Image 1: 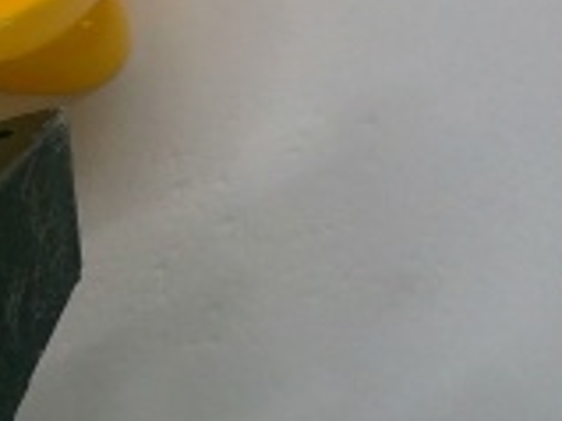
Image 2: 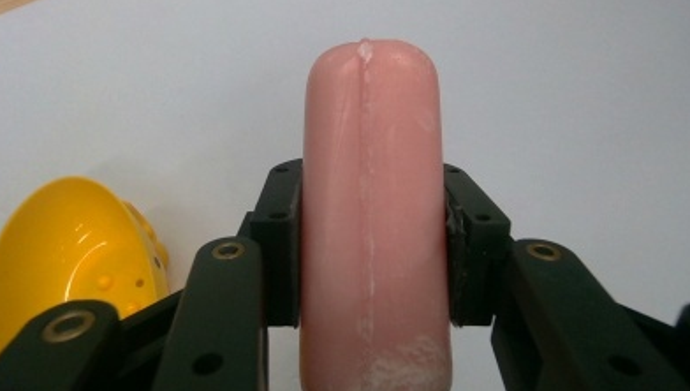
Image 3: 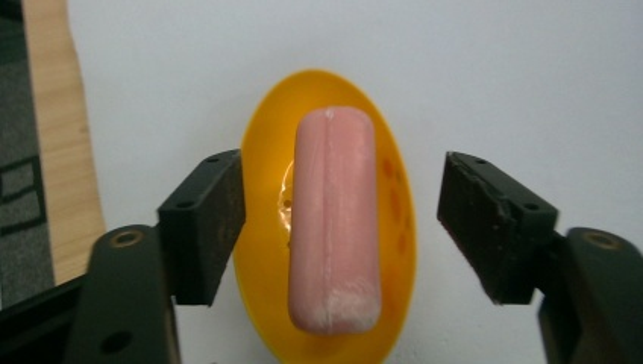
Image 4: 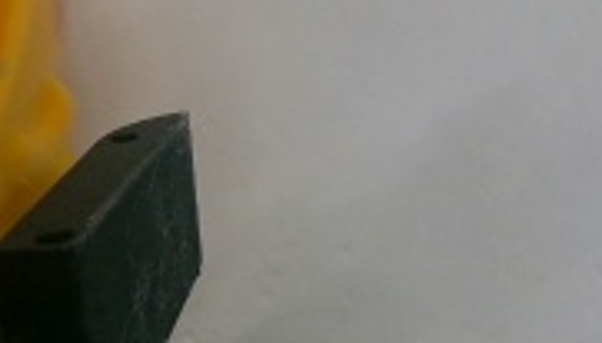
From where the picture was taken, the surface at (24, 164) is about 4 inches away.
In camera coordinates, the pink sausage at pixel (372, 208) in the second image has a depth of 3 inches.
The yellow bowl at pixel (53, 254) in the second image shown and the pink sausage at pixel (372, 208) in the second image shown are 7 inches apart.
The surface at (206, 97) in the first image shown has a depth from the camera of 7 inches.
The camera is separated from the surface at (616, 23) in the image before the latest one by 9 inches.
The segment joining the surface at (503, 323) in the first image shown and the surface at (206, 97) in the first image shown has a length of 3 inches.
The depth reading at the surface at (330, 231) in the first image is 6 inches.
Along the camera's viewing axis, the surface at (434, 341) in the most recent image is 6 inches out.
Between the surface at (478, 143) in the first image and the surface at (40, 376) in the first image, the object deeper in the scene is the surface at (478, 143) in the first image.
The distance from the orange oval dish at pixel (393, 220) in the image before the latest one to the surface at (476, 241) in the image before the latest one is 2 inches.
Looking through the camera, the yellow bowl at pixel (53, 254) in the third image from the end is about 7 inches away.
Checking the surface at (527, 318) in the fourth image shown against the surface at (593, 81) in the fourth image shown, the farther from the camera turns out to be the surface at (593, 81) in the fourth image shown.
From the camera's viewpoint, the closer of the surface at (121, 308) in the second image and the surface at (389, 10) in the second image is the surface at (121, 308) in the second image.
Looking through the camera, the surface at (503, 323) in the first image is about 6 inches away.
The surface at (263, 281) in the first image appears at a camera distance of 6 inches.
